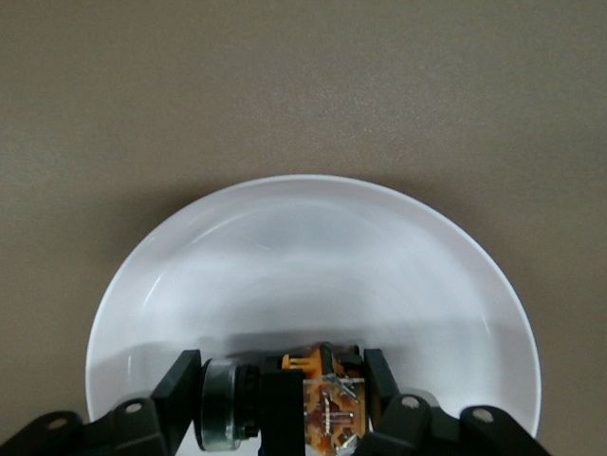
Along the viewing direction, how far away is the orange switch at 319,404? A rough figure will do.
about 143 mm
Work out how far the spot at 200,74 is from the camera's viewpoint. A rough figure will do.
about 149 mm
Find the real distance, not the image one, between the spot at 274,372 and the orange switch at 319,404. A rough figure will do.
about 21 mm
depth of the spot at 503,89
A rough figure will do.
about 146 mm
distance camera the spot at 439,87
A rough figure will do.
about 147 mm
Using depth, how far is the spot at 200,74 from the spot at 503,89? A rough figure will do.
about 123 mm
How far is it from the spot at 484,238 over to the spot at 439,87? A rough figure will do.
about 66 mm
Depth estimate for the spot at 274,372, please. A rough figure will do.
about 148 mm
